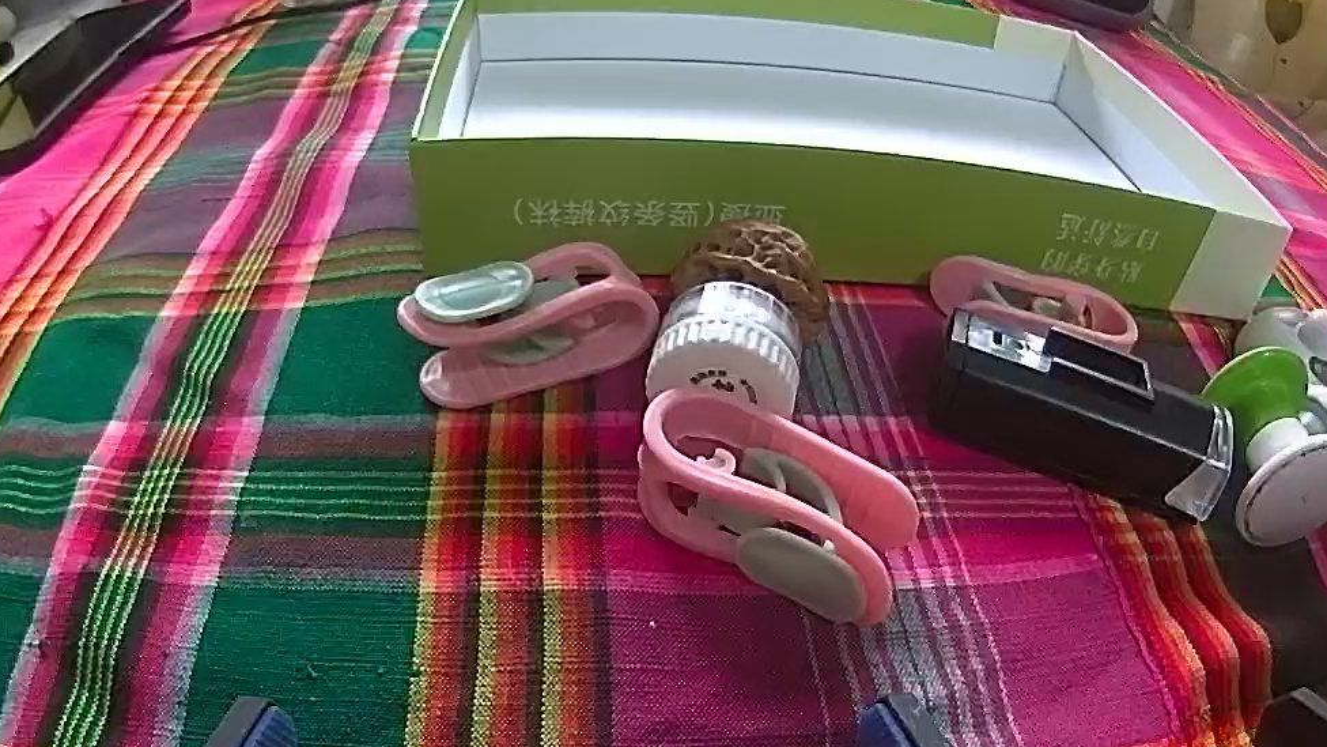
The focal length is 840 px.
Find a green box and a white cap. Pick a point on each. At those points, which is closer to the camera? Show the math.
Green box: pixel (627, 110), depth ≈ 25.1 cm
White cap: pixel (725, 339), depth ≈ 13.8 cm
Depths: 13.8 < 25.1
Closer: white cap
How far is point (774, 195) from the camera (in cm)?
17.0
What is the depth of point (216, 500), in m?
0.149
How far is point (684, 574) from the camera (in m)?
0.138
